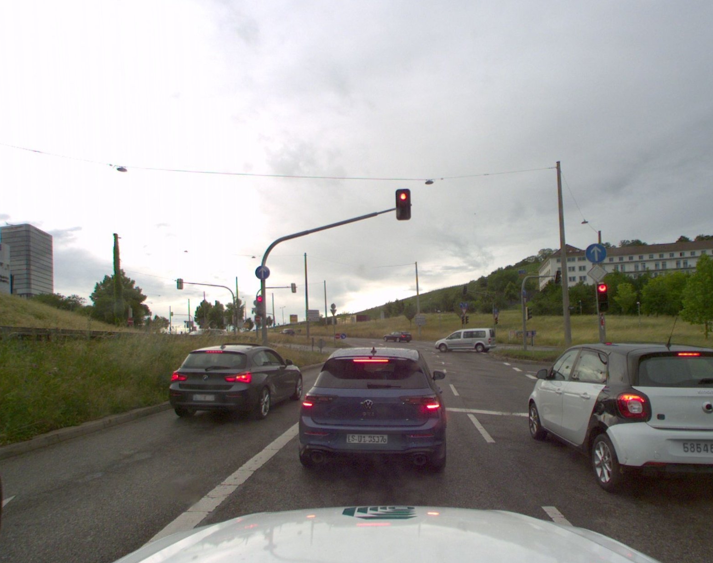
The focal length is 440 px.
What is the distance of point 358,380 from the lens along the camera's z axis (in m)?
4.69

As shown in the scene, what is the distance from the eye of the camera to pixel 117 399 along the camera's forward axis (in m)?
8.60

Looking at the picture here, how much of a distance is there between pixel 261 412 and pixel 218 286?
3643 centimetres

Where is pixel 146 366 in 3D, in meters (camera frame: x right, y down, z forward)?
(-5.01, 2.03, 10.58)

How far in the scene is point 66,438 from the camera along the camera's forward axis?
6.67 meters

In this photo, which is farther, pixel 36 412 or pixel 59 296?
pixel 59 296

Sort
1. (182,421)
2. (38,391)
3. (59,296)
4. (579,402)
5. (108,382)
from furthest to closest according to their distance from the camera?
(59,296) → (108,382) → (182,421) → (38,391) → (579,402)

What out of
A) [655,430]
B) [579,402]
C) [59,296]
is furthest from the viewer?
[59,296]

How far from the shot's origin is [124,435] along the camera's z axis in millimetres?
7070

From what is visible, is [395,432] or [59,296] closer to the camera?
[395,432]

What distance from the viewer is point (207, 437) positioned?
25.2 ft

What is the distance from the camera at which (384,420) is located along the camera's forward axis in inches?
182

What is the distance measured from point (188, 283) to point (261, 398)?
119 feet

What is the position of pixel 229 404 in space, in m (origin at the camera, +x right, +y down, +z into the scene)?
(-2.28, 2.19, 7.81)

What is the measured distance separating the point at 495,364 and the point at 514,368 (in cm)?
231

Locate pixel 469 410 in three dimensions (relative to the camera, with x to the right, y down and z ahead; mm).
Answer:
(2495, 2791, 9315)

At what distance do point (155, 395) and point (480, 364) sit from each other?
17.6m

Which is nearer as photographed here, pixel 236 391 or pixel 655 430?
pixel 655 430

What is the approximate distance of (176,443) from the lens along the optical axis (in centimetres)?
635

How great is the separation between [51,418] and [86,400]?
0.91 metres

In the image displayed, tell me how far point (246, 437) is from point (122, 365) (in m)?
4.75

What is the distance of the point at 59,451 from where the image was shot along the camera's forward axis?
19.7 ft

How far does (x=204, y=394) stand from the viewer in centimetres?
793
